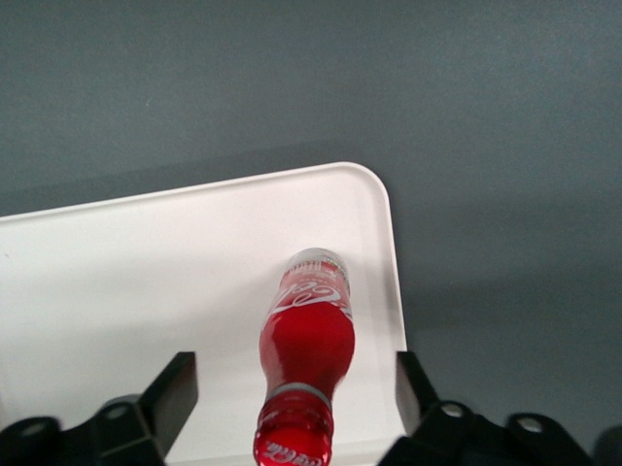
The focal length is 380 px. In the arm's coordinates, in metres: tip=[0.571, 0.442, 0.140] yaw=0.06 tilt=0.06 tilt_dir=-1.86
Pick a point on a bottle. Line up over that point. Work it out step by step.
Bottle: pixel (307, 334)
Spot straight below the gripper: (292, 357)
Gap right in the picture ≈ 0.005 m
Gap up in the picture ≈ 0.002 m
Picture right, in the arm's axes = (cos(yaw), sin(yaw)) = (cos(0.06), sin(0.06)) = (0.998, 0.060)
Picture up, in the arm's axes = (-sin(yaw), cos(yaw)) = (-0.060, 0.998)
Move = gap right × picture right + gap up × picture up = 0.005 × (0.998, 0.060) + 0.002 × (-0.060, 0.998) = (0.005, 0.002) m
New position = tip + move = (0.571, 0.442) + (0.005, 0.002) = (0.576, 0.444) m
Length of the move = √(0.005² + 0.002²) = 0.005 m
Lined up to begin with (within 0.02 m)? 0.005 < 0.02, so yes
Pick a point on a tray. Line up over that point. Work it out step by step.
Tray: pixel (115, 285)
Spot straight below the gripper: (292, 357)
Gap right in the picture ≈ -0.162 m
Gap up in the picture ≈ -0.015 m, ignoring height (the point only appears above the landing spot because of the viewpoint)
Picture right, in the arm's axes = (cos(yaw), sin(yaw)) = (cos(0.06), sin(0.06)) = (0.998, 0.060)
Picture up, in the arm's axes = (-sin(yaw), cos(yaw)) = (-0.060, 0.998)
Move = gap right × picture right + gap up × picture up = -0.162 × (0.998, 0.060) + (-0.015) × (-0.060, 0.998) = (-0.161, -0.025) m
New position = tip + move = (0.571, 0.442) + (-0.161, -0.025) = (0.410, 0.417) m
Length of the move = √((-0.161)² + (-0.025)²) = 0.163 m
Lined up to begin with (within 0.02 m)? 0.163 ≥ 0.02, so no
